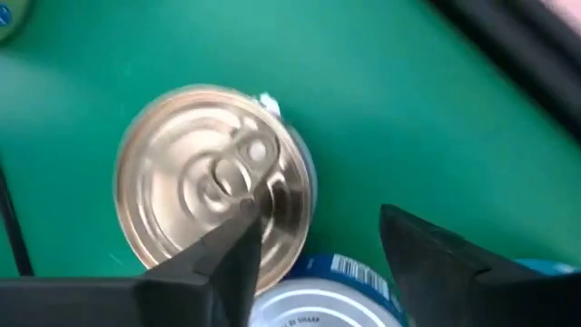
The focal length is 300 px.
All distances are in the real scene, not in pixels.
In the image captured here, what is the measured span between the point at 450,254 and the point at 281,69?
0.383 feet

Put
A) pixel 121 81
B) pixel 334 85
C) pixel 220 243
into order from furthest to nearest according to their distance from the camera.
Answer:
pixel 121 81
pixel 334 85
pixel 220 243

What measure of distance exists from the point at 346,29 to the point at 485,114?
0.244ft

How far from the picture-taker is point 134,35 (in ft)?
0.561

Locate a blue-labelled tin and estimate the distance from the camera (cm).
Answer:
(318, 295), 12.1 cm

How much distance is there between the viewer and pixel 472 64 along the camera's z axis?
0.130 metres

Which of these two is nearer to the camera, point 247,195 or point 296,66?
point 247,195

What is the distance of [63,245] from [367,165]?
0.674 ft

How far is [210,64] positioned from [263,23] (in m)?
0.036

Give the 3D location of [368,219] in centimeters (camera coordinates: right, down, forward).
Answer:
(3.7, 2.7, 14.7)

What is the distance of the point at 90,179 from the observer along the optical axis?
18.7 cm

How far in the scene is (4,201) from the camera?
8.04 inches

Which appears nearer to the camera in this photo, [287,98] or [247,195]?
[247,195]

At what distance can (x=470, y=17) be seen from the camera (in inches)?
4.80

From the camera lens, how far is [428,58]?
0.134m

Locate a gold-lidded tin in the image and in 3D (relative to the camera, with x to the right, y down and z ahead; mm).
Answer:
(213, 192), at (-32, 11, 119)

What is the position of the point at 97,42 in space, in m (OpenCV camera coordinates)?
(-0.118, -0.074, 0.177)

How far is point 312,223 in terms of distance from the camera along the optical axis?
15.4 centimetres

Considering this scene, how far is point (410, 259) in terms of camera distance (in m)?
0.082
